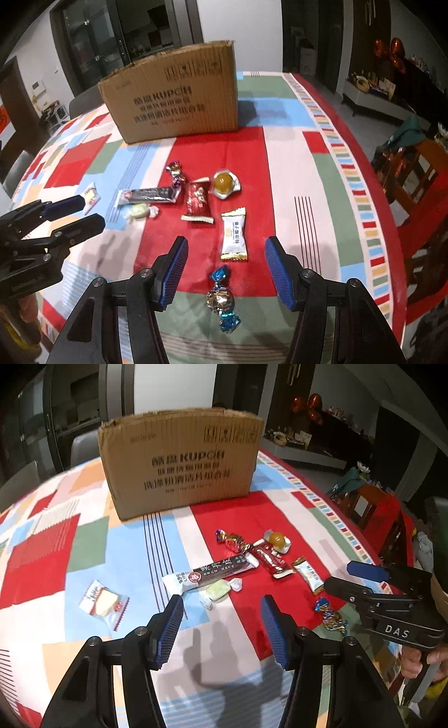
| which farther the white sachet at pixel (233, 235) or the blue foil candy at pixel (222, 300) | The white sachet |
| which farther the yellow jelly cup at pixel (224, 183) or the surface at (318, 76) | The surface at (318, 76) |
| which farther the purple foil candy at pixel (176, 172) or the surface at (171, 290) | The purple foil candy at pixel (176, 172) |
| which farther the red packet at pixel (197, 203) or the cardboard box at pixel (174, 92) | The cardboard box |
| which farther the surface at (109, 221) or the surface at (188, 150) | The surface at (188, 150) |
